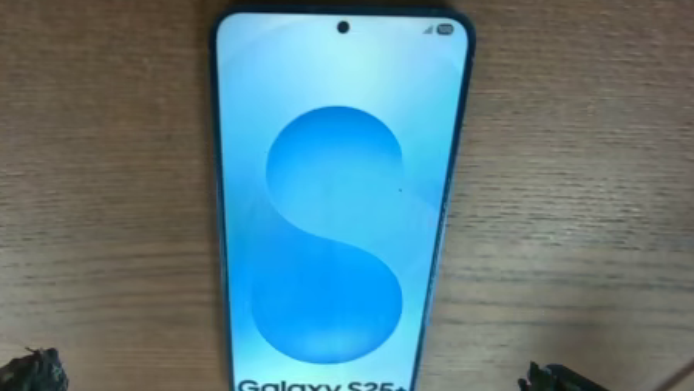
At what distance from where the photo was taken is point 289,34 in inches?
5.57

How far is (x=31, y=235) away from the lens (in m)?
0.168

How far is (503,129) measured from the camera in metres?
0.169

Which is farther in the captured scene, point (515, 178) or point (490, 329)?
point (490, 329)

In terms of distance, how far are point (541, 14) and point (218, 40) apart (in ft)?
0.313

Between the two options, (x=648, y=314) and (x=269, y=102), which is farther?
(x=648, y=314)

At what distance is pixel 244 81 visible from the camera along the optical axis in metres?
0.146

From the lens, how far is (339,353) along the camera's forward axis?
0.193 m

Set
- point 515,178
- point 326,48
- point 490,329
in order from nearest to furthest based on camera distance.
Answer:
1. point 326,48
2. point 515,178
3. point 490,329

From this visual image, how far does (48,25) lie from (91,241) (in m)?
0.074

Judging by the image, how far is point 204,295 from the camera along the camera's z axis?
186mm

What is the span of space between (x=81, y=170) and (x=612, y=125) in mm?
177

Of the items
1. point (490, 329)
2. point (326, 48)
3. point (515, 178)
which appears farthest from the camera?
point (490, 329)

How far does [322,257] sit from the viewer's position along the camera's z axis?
173 mm

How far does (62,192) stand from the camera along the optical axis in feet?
0.534

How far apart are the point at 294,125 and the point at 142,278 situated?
0.276 ft

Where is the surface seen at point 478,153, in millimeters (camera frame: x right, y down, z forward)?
(43, -14, 172)

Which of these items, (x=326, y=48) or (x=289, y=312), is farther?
(x=289, y=312)

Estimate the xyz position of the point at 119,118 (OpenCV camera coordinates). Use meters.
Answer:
(-0.072, -0.025, 0.154)

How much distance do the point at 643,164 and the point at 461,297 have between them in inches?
3.07

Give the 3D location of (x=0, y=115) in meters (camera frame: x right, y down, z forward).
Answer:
(-0.110, -0.026, 0.150)

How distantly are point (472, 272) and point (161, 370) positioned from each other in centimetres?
13.1

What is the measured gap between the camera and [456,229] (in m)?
0.184
